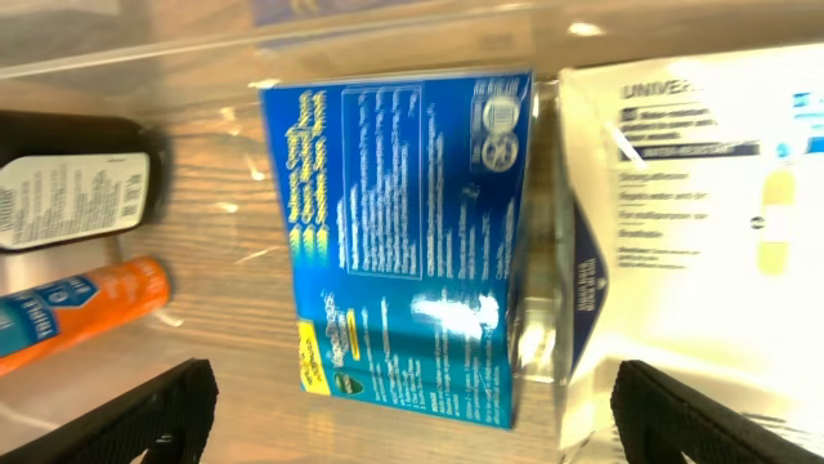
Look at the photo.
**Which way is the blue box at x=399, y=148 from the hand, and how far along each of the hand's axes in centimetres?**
About 0.2cm left, 4.4cm up and 4.2cm forward.

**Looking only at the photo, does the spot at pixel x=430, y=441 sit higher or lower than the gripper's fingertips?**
In the photo, the spot at pixel x=430, y=441 appears lower than the gripper's fingertips.

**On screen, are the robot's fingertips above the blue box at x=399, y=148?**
No.

